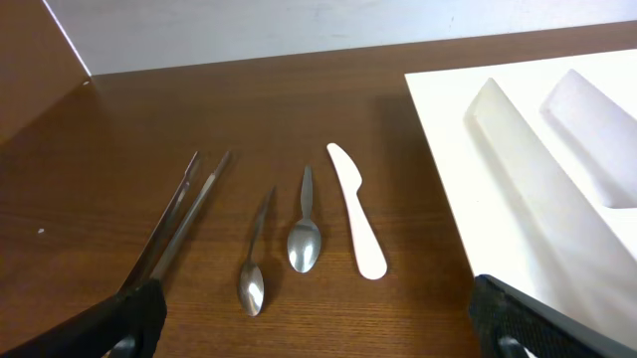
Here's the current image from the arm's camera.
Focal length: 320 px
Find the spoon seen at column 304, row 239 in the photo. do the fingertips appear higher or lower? Lower
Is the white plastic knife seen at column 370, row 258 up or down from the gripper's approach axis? Down
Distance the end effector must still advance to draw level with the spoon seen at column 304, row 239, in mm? 150 mm
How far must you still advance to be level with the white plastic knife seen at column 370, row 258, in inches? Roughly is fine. 5 in
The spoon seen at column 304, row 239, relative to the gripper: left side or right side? Left
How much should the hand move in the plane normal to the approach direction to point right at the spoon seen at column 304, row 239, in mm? Left 13 mm and down 91 mm
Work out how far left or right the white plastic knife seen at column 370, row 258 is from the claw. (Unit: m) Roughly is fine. Right 0.04 m
